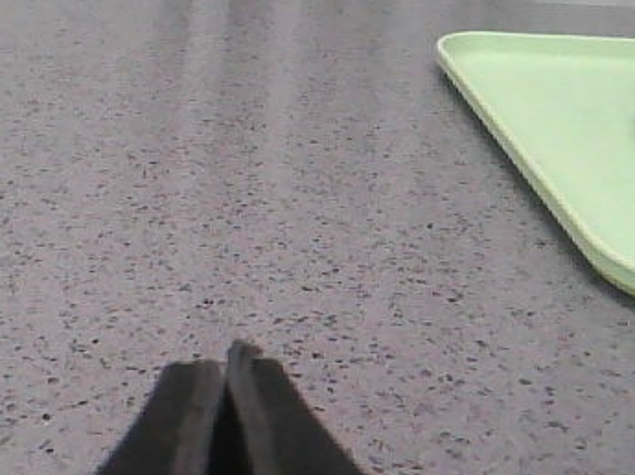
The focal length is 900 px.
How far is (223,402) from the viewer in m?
0.109

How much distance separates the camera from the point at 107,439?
0.211 metres

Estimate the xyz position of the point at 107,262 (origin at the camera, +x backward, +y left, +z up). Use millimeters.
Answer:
(-279, 66, -8)

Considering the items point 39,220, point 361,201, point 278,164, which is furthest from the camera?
point 278,164

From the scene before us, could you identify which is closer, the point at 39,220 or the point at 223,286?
the point at 223,286

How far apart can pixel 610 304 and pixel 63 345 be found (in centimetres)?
16.7

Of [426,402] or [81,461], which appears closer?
[81,461]

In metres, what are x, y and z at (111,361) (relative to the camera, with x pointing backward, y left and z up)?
(-0.236, 0.054, -0.033)

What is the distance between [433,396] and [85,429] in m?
0.090

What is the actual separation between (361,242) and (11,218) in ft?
0.391

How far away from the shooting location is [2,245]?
0.921 feet

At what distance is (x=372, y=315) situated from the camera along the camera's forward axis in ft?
0.886

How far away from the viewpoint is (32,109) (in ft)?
1.259

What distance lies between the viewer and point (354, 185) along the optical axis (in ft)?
1.148

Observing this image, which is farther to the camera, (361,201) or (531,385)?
(361,201)

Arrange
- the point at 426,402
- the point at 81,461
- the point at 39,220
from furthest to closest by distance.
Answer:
the point at 39,220 → the point at 426,402 → the point at 81,461

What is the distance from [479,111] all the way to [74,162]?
181 millimetres

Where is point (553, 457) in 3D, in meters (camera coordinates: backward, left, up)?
(-0.226, -0.056, -0.052)

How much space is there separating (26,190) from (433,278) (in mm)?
146

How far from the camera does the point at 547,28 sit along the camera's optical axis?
0.593 metres

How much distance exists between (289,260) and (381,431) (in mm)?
83

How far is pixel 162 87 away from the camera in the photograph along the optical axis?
1.396ft

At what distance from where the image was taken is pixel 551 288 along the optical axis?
29.8 centimetres
